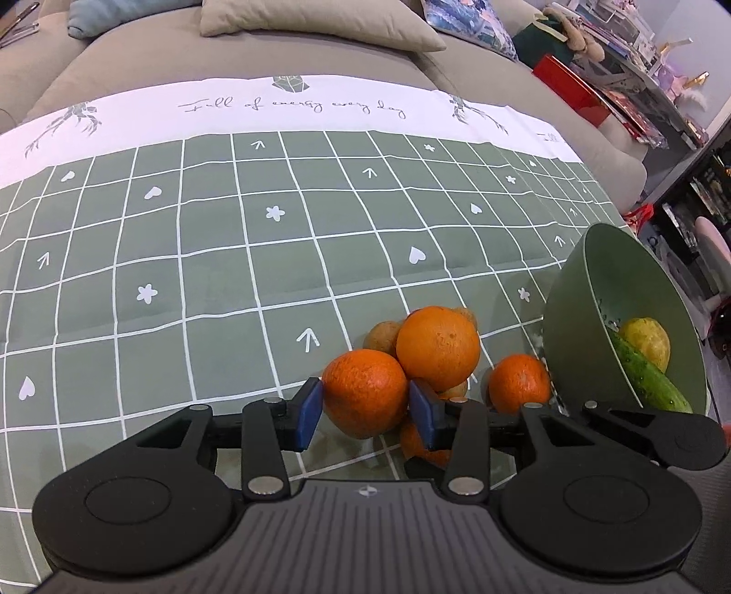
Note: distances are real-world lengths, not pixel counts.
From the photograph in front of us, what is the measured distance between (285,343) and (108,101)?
1.287 ft

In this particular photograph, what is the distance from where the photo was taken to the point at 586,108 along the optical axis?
0.747m

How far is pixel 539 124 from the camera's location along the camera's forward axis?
540 millimetres

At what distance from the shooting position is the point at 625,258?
0.256 m

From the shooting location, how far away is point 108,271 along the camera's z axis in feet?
0.584

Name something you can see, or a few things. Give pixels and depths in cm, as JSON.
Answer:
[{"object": "green colander bowl", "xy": [607, 292], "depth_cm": 28.1}, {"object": "lemon", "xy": [647, 343], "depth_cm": 22.0}, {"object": "green checked cloth", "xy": [182, 273], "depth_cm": 19.4}, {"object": "tangerine", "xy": [365, 391], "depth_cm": 14.0}, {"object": "red box", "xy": [575, 87], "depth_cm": 71.4}]

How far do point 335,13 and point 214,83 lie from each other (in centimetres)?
27.1

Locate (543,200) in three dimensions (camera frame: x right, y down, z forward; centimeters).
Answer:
(22.1, -13.0, 37.0)

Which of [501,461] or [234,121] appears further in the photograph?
[234,121]

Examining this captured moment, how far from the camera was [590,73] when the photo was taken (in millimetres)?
1083

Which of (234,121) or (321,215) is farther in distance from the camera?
(234,121)

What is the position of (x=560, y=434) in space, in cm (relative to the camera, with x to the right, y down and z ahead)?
(5.4, 3.6, 7.8)

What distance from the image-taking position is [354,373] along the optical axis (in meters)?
0.143

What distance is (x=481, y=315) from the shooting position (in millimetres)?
245

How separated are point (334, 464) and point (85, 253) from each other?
218 millimetres

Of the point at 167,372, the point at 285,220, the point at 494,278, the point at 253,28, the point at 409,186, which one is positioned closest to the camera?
the point at 167,372

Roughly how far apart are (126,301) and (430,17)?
983mm

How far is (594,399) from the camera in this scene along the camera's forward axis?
173 millimetres
